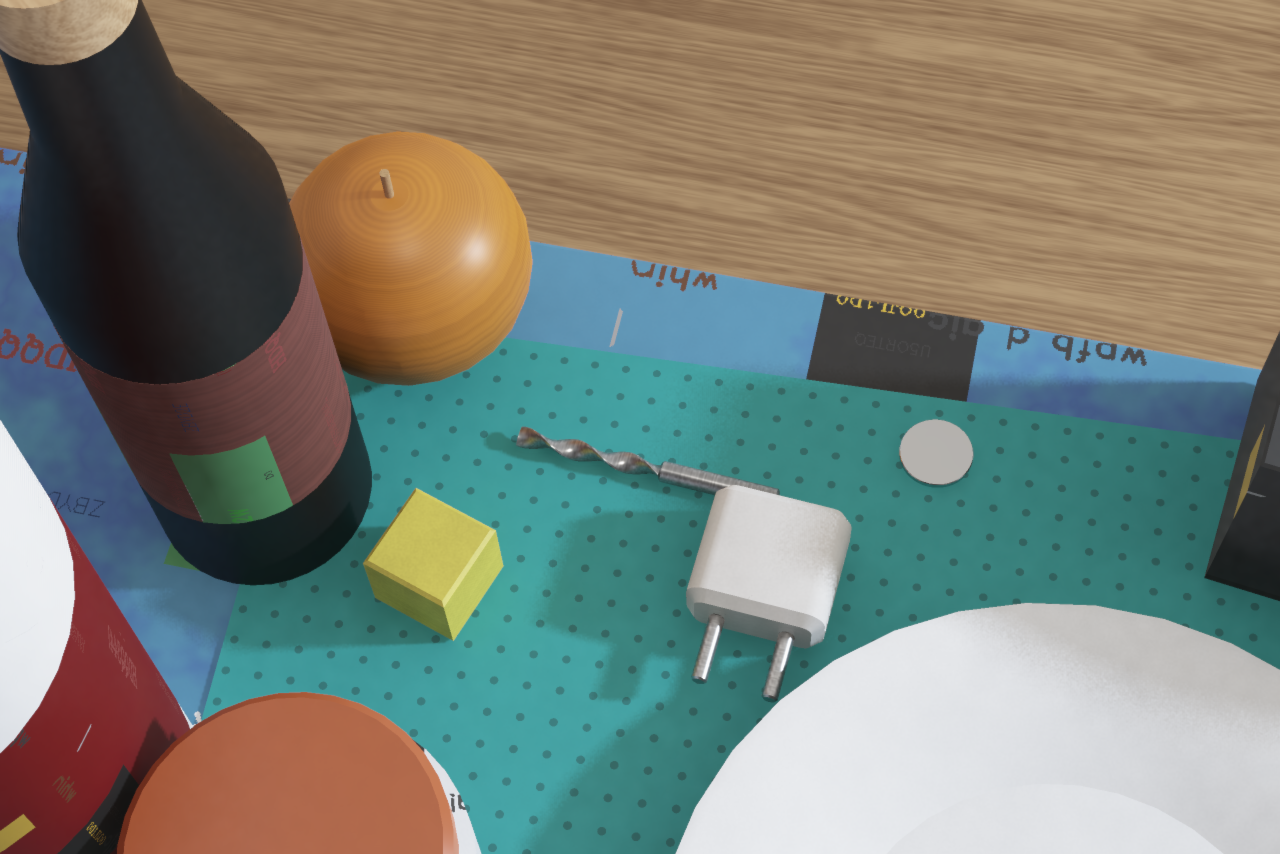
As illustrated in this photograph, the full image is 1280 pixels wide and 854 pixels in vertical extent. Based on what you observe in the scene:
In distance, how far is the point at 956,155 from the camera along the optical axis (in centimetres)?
175.1

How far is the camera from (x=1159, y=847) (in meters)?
0.55

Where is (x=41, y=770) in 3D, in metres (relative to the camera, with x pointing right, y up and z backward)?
(-0.118, -0.068, -0.430)

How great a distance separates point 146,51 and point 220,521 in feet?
0.54

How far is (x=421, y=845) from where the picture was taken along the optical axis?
0.46 m

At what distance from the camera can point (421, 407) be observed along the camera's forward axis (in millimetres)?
620

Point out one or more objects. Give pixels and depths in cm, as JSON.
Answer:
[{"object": "plug", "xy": [766, 575], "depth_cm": 57.1}, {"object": "bottle", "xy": [182, 295], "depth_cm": 46.9}]

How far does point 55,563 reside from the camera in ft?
1.36

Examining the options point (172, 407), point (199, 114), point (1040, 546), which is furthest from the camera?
point (1040, 546)

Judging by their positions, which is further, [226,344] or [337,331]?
[337,331]

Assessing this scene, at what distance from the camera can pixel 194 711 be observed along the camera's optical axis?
58.1 cm

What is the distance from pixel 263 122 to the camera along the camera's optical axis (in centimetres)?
178.7

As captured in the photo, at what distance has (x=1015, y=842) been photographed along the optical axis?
21.75 inches

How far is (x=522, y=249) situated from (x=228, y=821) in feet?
0.64

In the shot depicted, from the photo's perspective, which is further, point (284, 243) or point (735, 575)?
point (735, 575)

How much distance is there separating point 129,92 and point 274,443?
0.13m

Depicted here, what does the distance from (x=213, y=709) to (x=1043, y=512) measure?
230 millimetres

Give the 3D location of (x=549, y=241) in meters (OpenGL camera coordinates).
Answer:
(-0.072, 0.147, -1.726)
